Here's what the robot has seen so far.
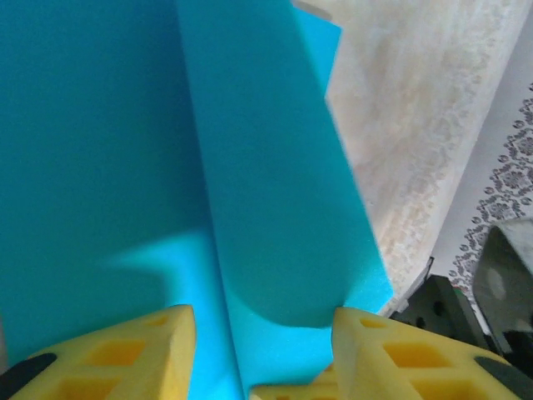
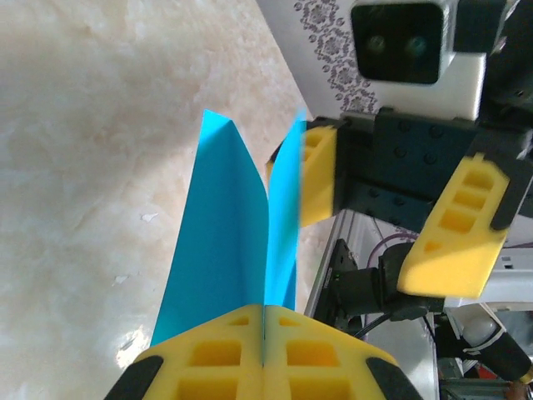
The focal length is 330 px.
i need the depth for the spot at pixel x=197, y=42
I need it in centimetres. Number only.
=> 37.6
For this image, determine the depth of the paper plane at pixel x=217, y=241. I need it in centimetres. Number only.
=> 12.6
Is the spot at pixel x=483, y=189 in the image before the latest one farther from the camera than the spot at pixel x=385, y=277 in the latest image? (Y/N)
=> Y.
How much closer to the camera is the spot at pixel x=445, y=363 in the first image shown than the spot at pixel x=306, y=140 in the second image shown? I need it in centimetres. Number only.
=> 11.7
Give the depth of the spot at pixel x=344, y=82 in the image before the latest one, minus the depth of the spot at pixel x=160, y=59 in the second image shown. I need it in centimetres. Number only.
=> -18.4
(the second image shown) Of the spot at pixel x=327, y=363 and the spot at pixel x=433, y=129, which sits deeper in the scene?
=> spot at pixel x=433, y=129
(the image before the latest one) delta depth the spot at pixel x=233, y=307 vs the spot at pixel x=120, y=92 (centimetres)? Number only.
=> 3.6
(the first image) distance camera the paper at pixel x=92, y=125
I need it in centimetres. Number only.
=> 6.0
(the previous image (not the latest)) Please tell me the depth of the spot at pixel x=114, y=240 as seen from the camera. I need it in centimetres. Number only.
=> 7.1
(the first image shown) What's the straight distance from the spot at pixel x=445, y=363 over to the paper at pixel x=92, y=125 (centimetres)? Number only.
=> 8.2
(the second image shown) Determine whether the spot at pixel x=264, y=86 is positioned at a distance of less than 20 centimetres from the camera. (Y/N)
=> N.
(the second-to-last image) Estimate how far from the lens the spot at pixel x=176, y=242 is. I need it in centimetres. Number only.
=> 8.3
